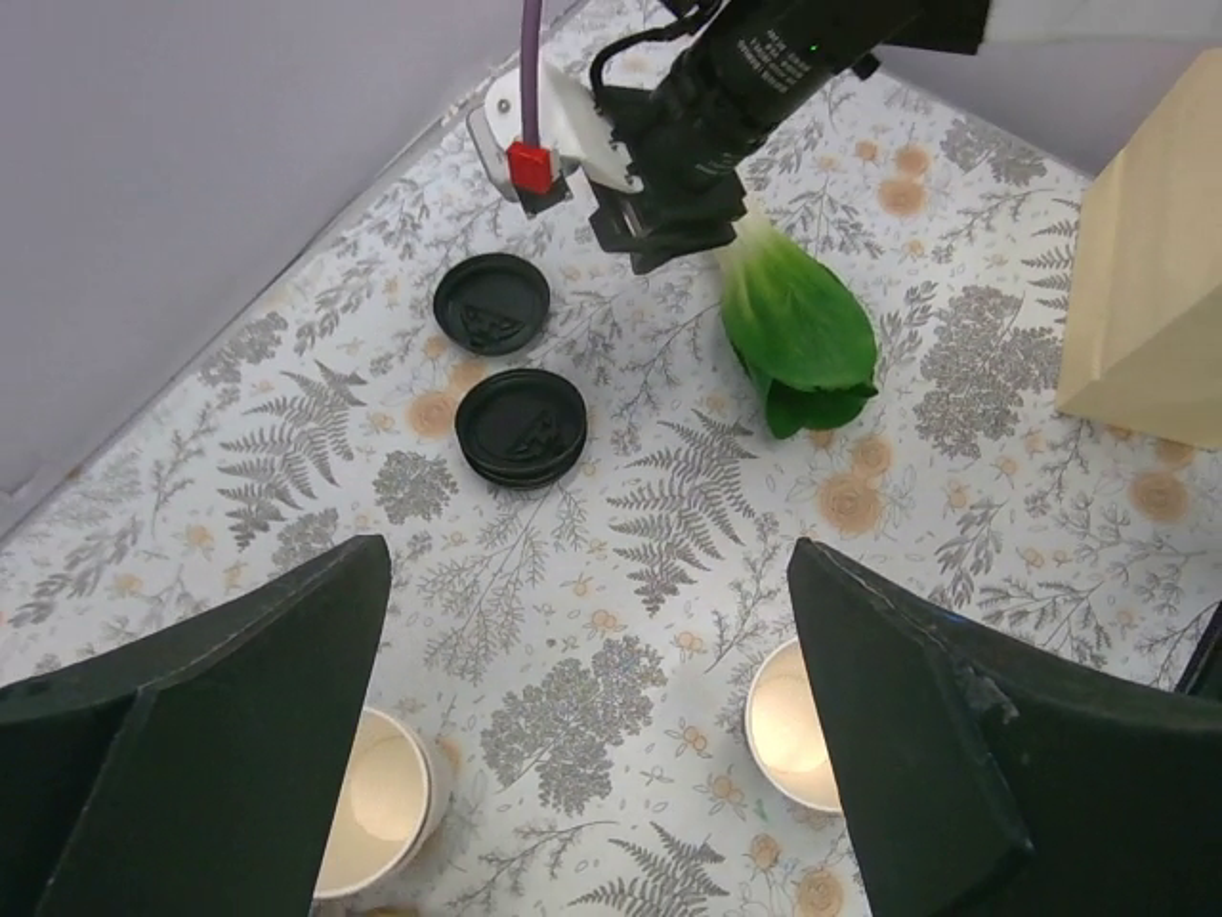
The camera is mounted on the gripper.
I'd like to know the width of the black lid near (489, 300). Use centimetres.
8.9 cm.
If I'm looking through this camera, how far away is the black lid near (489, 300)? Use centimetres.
60.3 cm.
